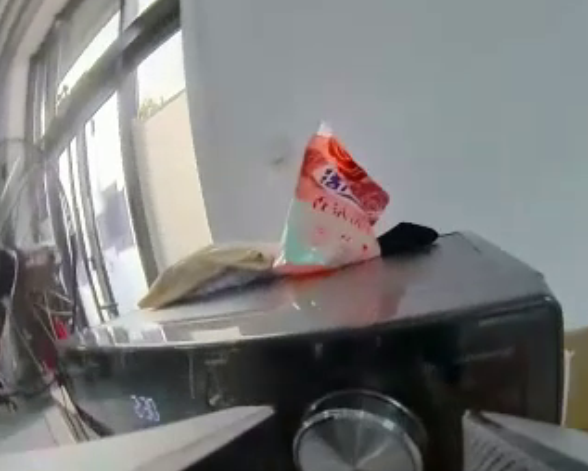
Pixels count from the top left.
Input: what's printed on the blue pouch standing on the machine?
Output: The pouch is red, not blue.
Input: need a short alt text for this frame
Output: Red detergent-style pouch on a dark washing machine
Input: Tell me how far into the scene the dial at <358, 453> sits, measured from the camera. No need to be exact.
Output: about 104mm
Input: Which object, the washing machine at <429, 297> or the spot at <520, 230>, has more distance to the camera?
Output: the spot at <520, 230>
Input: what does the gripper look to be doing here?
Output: It seems to be approaching a washing machine, perhaps to do a laundry task.
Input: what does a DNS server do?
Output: It translates domain names into IP addresses so computers can find each other.
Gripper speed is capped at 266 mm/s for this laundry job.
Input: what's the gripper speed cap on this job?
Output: The gripper speed is capped at 266 mm/s.
